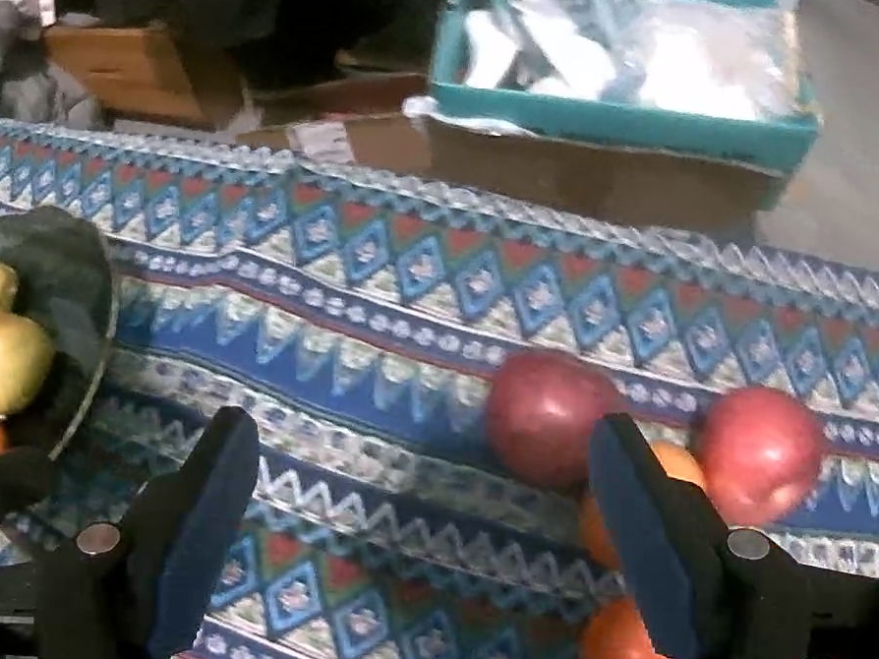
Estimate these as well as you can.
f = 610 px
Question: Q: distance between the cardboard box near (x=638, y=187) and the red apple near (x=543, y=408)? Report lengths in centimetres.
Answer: About 33.9 centimeters.

